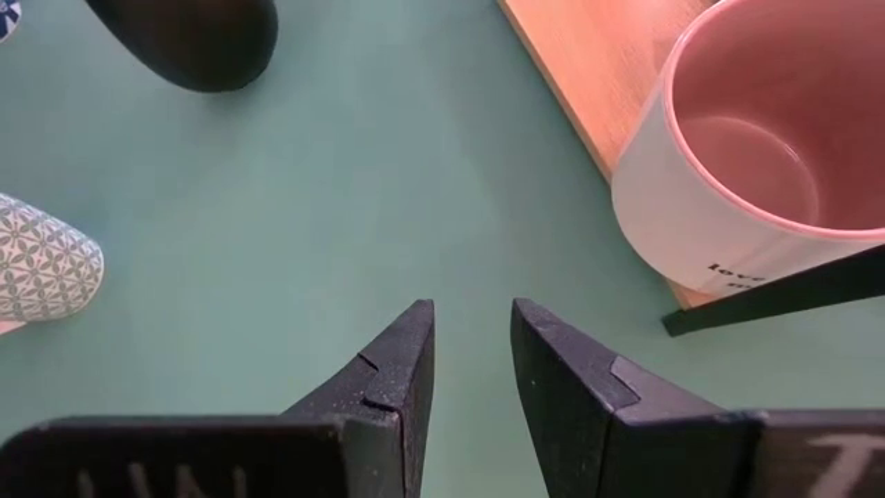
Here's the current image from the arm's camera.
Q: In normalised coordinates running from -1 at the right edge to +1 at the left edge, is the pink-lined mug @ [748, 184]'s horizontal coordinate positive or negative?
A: Negative
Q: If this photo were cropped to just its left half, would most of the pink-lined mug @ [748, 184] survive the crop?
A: No
